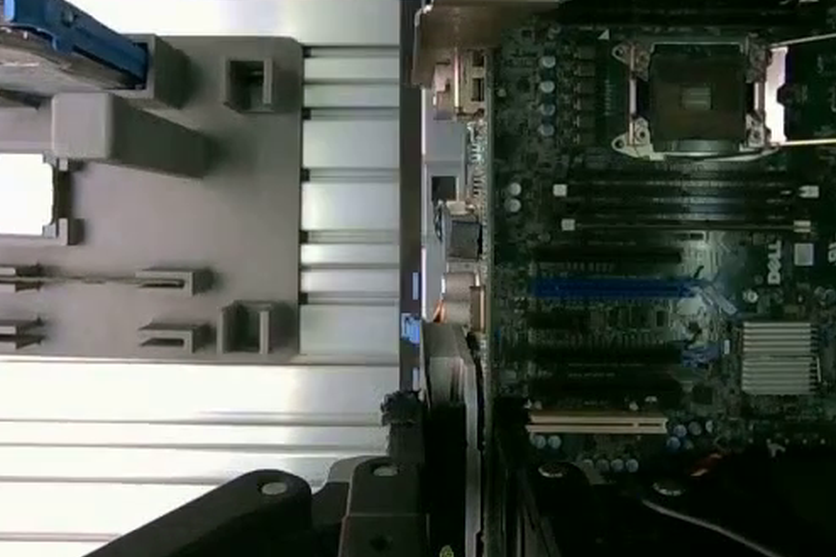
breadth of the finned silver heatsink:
1.8 inches
